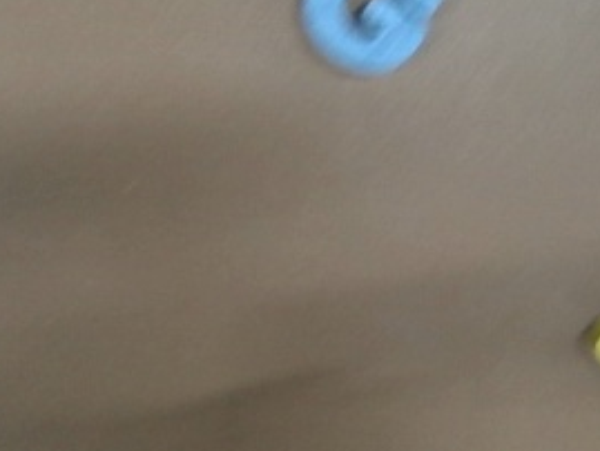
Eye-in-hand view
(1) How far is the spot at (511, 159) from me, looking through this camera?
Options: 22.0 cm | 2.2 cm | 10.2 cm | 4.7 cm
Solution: 22.0 cm
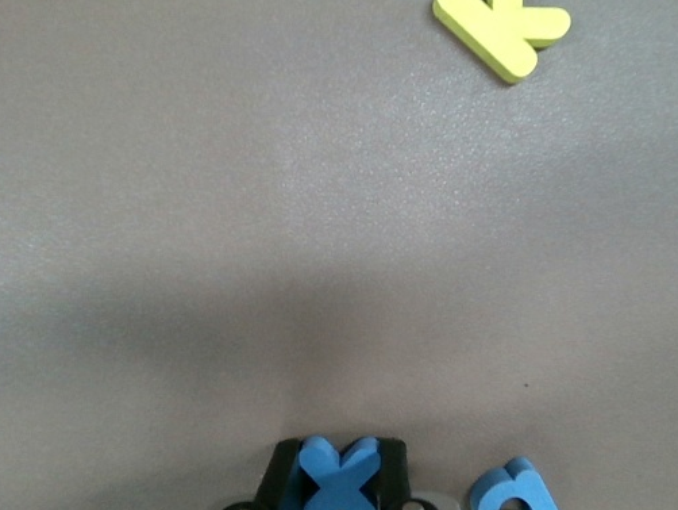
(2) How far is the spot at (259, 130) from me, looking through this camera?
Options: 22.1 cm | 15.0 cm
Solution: 15.0 cm
